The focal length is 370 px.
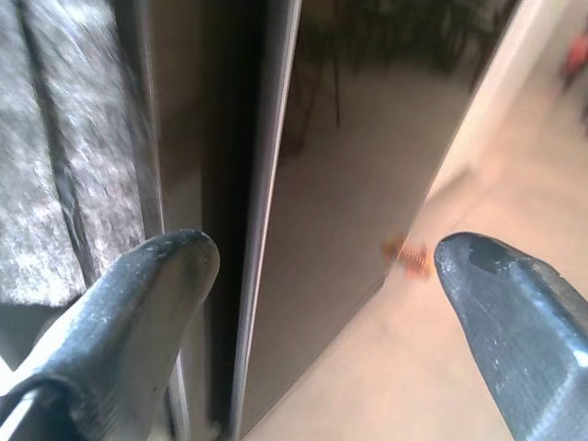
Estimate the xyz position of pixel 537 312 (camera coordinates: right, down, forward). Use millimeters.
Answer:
(42, 17, 64)

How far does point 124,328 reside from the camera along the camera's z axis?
60 mm

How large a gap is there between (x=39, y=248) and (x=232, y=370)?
0.876ft

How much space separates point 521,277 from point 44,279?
30.3cm

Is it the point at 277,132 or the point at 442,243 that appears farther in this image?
the point at 277,132

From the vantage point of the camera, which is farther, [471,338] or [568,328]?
[471,338]

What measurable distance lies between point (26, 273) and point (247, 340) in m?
0.203

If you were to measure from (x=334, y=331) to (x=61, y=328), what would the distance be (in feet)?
2.612

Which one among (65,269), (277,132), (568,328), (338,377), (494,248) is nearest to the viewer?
(568,328)

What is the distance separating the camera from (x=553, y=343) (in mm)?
60

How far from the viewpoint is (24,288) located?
0.270m

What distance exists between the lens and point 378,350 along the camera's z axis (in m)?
0.871

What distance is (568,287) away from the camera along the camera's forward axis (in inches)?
2.62

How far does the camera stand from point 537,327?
0.064 meters

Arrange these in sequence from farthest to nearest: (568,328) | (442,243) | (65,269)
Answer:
(65,269) > (442,243) > (568,328)

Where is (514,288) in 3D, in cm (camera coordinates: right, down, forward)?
(4.1, 1.4, 7.0)

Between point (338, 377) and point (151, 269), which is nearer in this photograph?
point (151, 269)

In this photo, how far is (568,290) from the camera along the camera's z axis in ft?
0.215

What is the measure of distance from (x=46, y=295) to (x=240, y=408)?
34.2 centimetres

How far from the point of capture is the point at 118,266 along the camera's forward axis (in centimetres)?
7.1

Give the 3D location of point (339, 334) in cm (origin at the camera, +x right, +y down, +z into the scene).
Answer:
(10.1, 27.7, 86.8)

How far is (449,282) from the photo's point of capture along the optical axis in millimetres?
95
